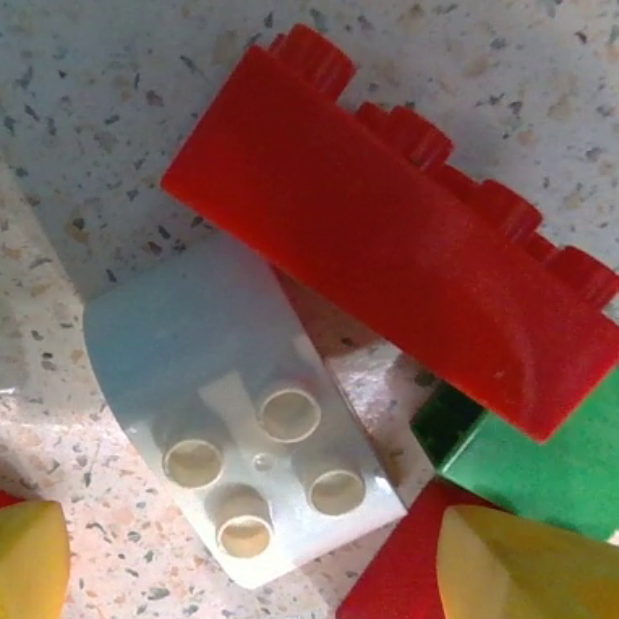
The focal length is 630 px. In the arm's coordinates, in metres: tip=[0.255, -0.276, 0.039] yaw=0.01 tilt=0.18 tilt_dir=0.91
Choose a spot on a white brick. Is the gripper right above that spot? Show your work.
White brick: pixel (235, 430)
Where the gripper would land: (246, 509)
Gap right in the picture: about -0.001 m
Gap up in the picture: about 0.013 m
Picture right, in the arm's axes = (cos(yaw), sin(yaw)) = (cos(0.01), sin(0.01)) = (1.000, 0.010)
Picture up, in the arm's axes = (-sin(yaw), cos(yaw)) = (-0.010, 1.000)
Move = gap right * picture right + gap up * picture up = -0.001 * (1.000, 0.010) + 0.013 * (-0.010, 1.000) = (-0.001, 0.013) m
Target = tip + move = (0.255, -0.276) + (-0.001, 0.013) = (0.254, -0.263) m
Length of the move = sqrt((-0.001)^2 + 0.013^2) = 0.013 m
Lined up (within 0.02 m)? 0.013 < 0.02, so yes
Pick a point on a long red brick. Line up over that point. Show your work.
Long red brick: pixel (399, 250)
Where the gripper would land: (246, 509)
Gap right in the picture: about 0.018 m
Gap up in the picture: about 0.044 m
Picture right, in the arm's axes = (cos(yaw), sin(yaw)) = (cos(0.01), sin(0.01)) = (1.000, 0.010)
Picture up, in the arm's axes = (-sin(yaw), cos(yaw)) = (-0.010, 1.000)
Move = gap right * picture right + gap up * picture up = 0.018 * (1.000, 0.010) + 0.044 * (-0.010, 1.000) = (0.018, 0.044) m
Target = tip + move = (0.255, -0.276) + (0.018, 0.044) = (0.273, -0.232) m
Length of the move = sqrt(0.018^2 + 0.044^2) = 0.048 m
Lined up already (within 0.02 m)? 0.048 >= 0.02, so no
